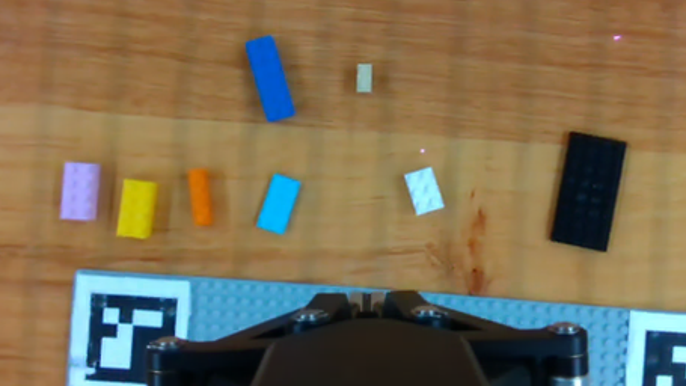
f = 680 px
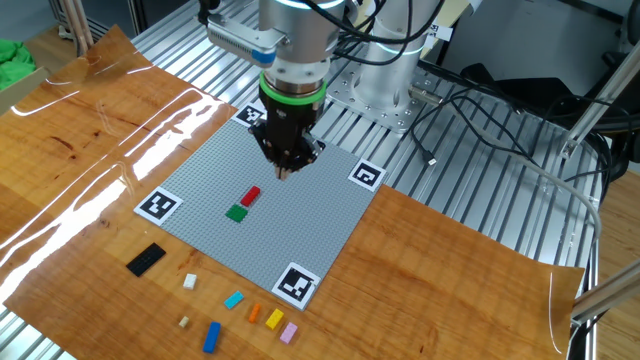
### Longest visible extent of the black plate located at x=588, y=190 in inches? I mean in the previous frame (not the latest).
It measures roughly 2.5 in.

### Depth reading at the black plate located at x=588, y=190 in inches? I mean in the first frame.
Around 15.4 in.

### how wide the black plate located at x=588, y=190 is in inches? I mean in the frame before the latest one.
That'd be about 1.3 in.

